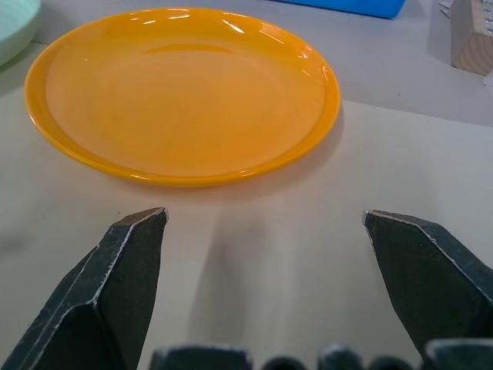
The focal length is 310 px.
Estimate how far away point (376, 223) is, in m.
0.10
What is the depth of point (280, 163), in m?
0.15
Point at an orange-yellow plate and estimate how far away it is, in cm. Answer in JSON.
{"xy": [185, 92], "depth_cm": 21.2}
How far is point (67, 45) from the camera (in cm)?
21.0
